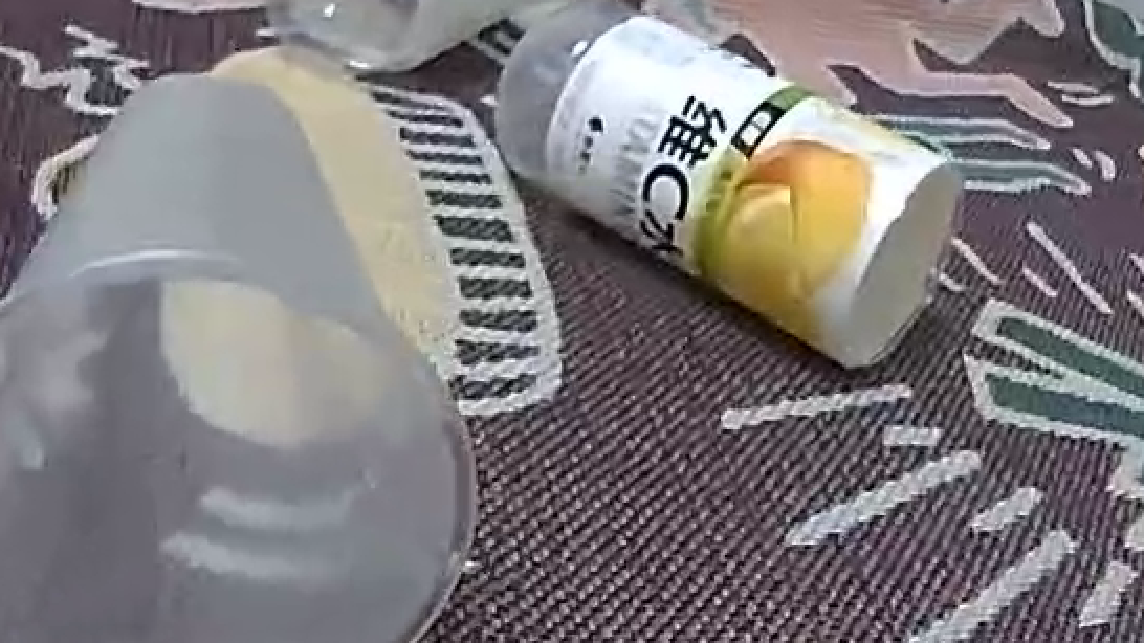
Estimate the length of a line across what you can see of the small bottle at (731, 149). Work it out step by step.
Actual span ≈ 5.7 cm
Edges: (676, 261), (770, 73)
Apparent span = √((770 - 676)² + (261 - 73)²) = 210 px
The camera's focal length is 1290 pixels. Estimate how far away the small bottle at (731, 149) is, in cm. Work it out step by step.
Distance from the camera = focal length · actual span / apparent span = 1290 · 5.7 / 210 = 35.0 cm
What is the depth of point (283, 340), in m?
0.183
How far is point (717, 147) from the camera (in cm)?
33.6
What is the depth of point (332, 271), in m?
0.203
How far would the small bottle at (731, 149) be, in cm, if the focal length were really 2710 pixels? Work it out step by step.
Distance from the camera = focal length · actual span / apparent span = 2710 · 5.7 / 210 = 73.6 cm
